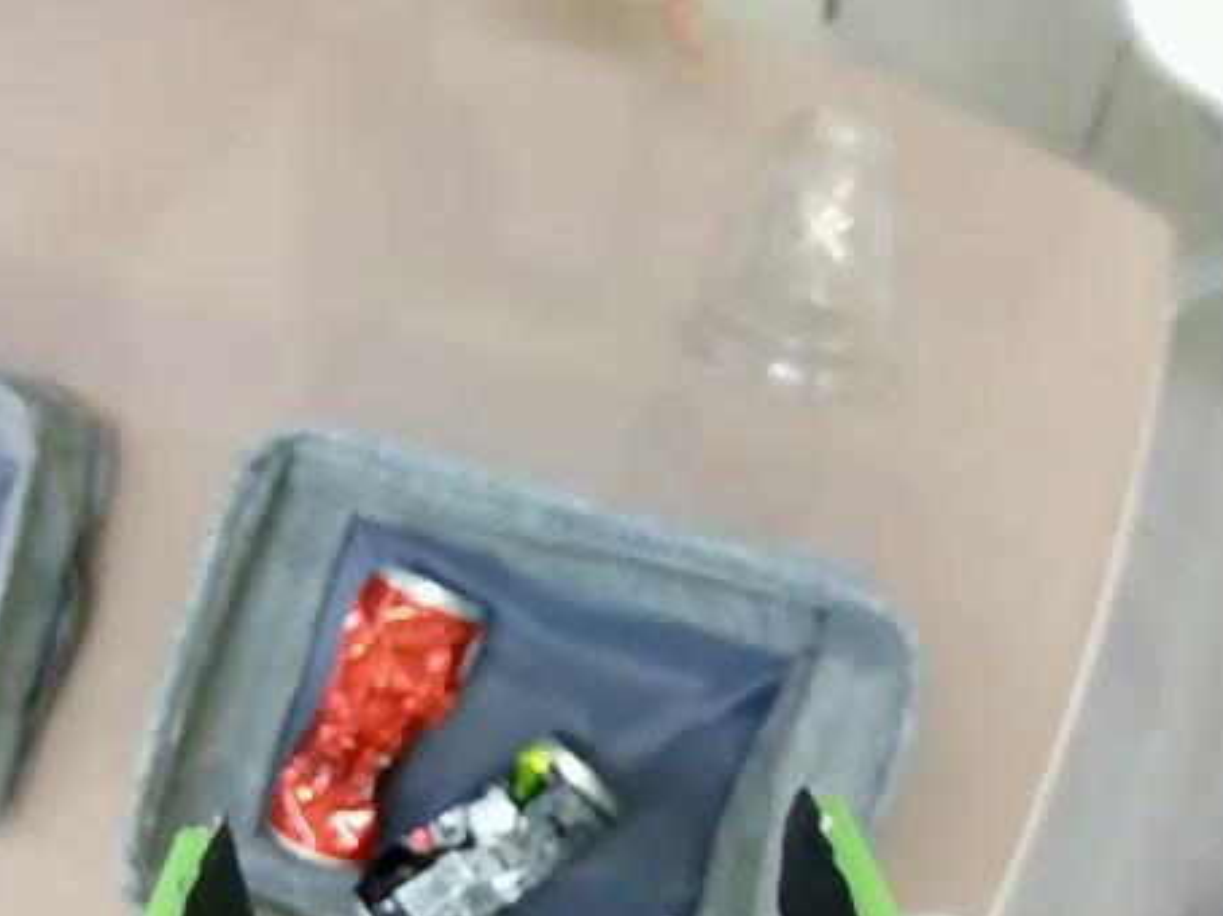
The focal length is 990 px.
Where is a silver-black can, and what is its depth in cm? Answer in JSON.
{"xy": [461, 868], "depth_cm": 40.1}
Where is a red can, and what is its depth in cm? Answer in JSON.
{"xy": [413, 631], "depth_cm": 40.3}
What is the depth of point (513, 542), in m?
0.424
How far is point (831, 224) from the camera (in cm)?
43.3
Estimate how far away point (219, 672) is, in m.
0.433
